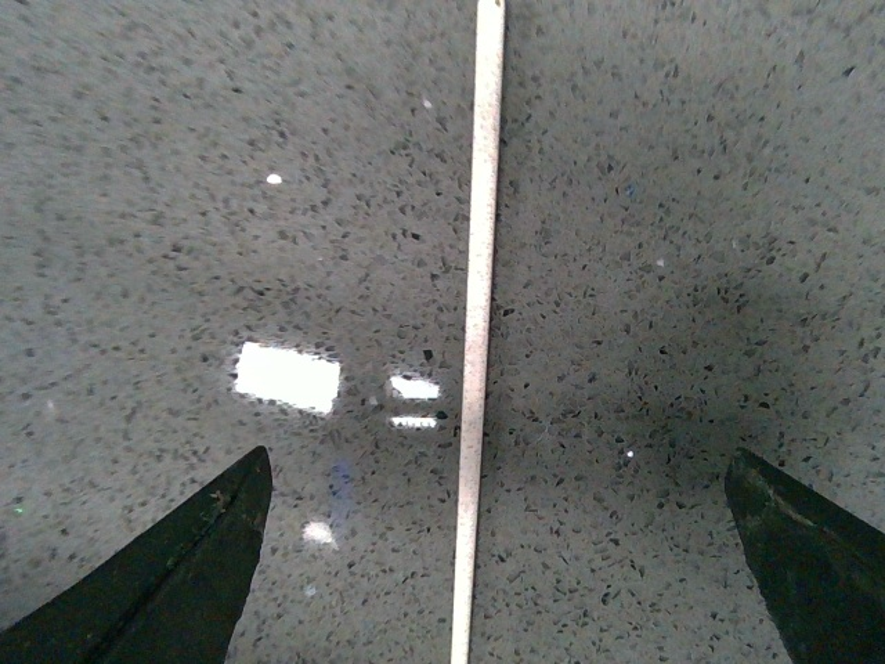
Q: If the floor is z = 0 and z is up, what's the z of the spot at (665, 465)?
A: 0.000 m
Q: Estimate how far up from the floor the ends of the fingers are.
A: 0.056 m
